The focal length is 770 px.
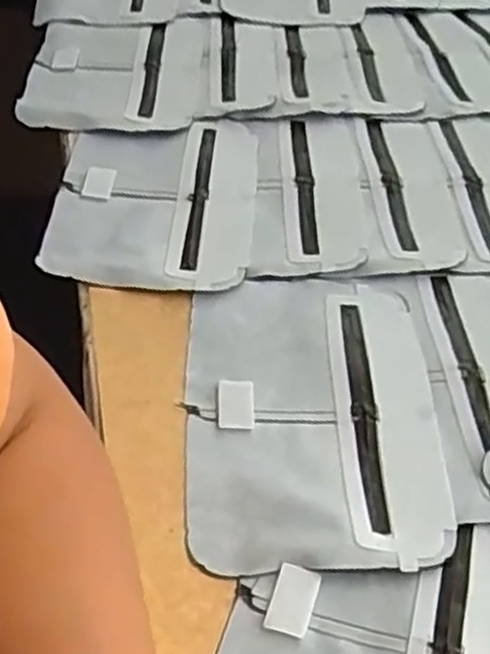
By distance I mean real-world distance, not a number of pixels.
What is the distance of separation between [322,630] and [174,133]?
374 millimetres

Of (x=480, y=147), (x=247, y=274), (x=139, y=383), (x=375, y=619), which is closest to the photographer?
(x=375, y=619)

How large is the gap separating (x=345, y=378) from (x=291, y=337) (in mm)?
44

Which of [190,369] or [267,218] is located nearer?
[190,369]

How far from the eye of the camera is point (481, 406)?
41.6 cm

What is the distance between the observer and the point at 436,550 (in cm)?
34.9

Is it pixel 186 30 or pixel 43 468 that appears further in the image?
pixel 186 30

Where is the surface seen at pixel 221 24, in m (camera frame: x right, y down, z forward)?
(-0.019, -0.246, 0.668)

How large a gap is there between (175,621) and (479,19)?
1.947ft

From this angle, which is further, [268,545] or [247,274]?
[247,274]

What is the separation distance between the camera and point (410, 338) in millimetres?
445

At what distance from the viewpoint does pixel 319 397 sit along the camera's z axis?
1.364ft

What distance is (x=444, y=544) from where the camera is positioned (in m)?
0.354

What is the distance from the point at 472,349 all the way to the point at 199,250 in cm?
17.6

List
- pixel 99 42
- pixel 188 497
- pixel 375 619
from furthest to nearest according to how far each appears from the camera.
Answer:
pixel 99 42 > pixel 188 497 > pixel 375 619

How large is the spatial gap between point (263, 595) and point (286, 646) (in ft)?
0.081

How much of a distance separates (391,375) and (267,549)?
0.421 feet

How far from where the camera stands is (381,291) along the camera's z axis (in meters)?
0.476

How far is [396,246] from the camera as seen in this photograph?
49.6 cm

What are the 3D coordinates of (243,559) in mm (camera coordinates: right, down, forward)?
(-1, 107, 348)

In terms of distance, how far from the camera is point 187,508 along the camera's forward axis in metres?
0.363

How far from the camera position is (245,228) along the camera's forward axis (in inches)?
19.69

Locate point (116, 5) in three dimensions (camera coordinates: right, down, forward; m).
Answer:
(-0.109, -0.270, 0.688)
